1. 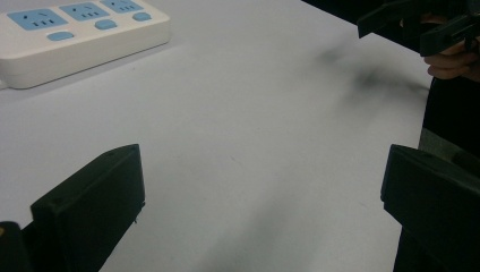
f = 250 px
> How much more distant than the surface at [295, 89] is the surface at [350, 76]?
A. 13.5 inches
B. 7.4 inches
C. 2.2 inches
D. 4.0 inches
C
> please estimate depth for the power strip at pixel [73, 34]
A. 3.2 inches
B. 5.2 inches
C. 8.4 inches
C
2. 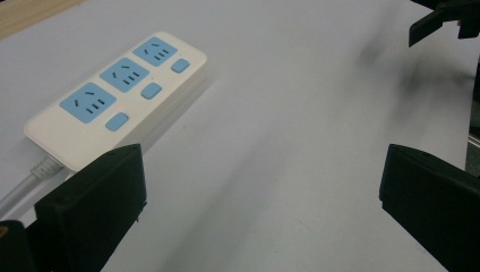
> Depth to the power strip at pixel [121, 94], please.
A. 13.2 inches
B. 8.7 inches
B
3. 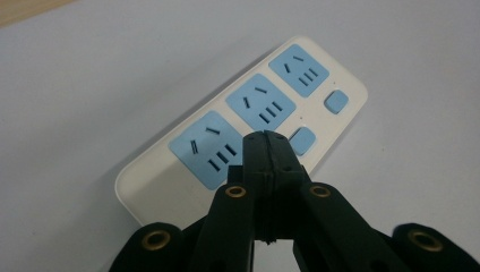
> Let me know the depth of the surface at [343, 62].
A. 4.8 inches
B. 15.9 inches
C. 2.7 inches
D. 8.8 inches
D
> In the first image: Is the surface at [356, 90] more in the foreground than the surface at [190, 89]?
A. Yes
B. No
B
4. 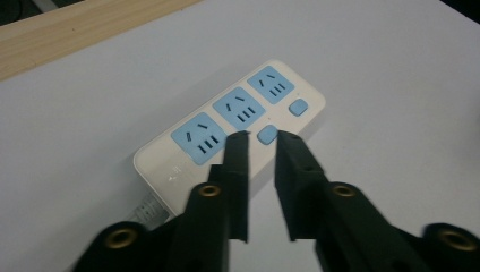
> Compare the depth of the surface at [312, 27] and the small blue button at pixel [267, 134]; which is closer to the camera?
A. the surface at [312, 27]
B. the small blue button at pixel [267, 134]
B
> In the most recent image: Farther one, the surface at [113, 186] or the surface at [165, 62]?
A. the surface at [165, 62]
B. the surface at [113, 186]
A
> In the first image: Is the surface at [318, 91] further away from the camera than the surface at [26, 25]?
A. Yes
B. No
A
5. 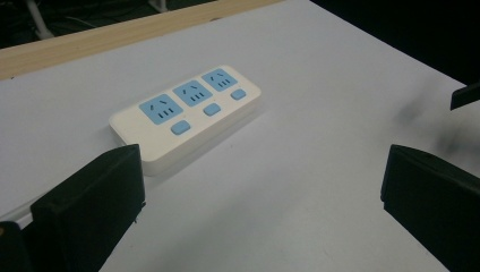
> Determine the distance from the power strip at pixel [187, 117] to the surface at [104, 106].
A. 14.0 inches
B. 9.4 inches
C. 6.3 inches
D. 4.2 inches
D
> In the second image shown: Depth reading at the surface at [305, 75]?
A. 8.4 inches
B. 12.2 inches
B
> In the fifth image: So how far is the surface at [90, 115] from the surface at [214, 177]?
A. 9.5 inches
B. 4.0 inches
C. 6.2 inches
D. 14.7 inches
C
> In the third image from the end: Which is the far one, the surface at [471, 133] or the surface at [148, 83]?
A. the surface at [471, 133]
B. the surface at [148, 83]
A
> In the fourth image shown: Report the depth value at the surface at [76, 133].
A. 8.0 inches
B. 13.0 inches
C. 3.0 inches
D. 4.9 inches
A
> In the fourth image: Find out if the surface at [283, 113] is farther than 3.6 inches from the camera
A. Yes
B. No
A
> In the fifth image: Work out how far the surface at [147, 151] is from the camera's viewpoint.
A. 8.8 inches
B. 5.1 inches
A
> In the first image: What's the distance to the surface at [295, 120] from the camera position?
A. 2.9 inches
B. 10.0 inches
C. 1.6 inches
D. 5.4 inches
B
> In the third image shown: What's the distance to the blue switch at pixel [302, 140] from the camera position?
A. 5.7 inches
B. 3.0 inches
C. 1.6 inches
A
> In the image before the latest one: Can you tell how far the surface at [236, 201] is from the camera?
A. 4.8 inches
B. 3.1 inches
B
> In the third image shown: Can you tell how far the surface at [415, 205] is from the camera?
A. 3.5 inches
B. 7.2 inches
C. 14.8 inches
B
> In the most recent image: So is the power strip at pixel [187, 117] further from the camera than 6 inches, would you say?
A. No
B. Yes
B
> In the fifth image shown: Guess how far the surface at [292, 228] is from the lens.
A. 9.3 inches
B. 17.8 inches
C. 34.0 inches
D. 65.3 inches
A
